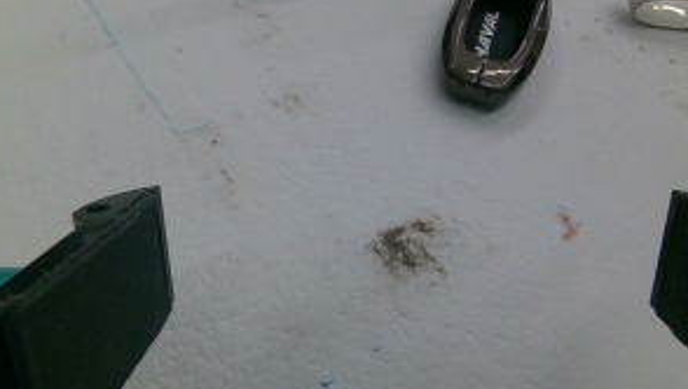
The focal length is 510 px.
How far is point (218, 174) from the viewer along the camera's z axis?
0.568 feet

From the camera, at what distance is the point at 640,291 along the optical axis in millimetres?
157

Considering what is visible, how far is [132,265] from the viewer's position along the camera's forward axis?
0.082 metres

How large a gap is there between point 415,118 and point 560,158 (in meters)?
0.056

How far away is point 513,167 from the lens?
7.21 inches

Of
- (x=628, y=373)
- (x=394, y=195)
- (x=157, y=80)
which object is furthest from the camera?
(x=157, y=80)

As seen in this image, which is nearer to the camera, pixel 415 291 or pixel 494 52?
pixel 415 291

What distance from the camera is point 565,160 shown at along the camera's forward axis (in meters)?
0.187

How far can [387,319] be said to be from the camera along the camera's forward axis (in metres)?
0.147

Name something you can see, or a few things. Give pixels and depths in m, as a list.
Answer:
- black key fob (497, 31): 0.212 m

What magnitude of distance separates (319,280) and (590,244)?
3.56 inches

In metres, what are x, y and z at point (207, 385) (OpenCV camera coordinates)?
(-0.035, 0.049, 0.133)

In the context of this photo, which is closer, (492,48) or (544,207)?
(544,207)

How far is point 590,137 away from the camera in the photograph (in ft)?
0.639

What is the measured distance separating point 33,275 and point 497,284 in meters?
0.126

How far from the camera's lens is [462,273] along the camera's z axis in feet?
0.515

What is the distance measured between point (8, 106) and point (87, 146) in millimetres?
37

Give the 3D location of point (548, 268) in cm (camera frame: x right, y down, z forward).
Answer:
(6.5, 2.3, 15.9)
